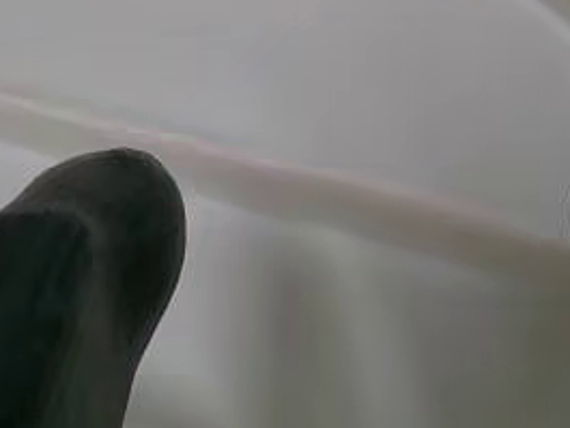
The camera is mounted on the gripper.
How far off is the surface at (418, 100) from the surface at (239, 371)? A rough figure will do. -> 5 centimetres
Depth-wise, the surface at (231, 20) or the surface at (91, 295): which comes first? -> the surface at (91, 295)
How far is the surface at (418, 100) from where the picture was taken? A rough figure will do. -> 15 centimetres
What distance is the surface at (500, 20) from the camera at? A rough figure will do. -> 15 centimetres
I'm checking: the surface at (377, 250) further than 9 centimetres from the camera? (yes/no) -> yes
